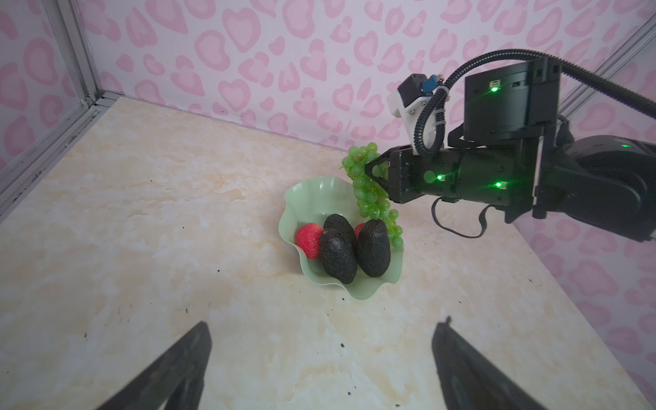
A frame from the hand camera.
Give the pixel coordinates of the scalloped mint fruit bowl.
(312, 191)

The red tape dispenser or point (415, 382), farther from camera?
Not in this picture.

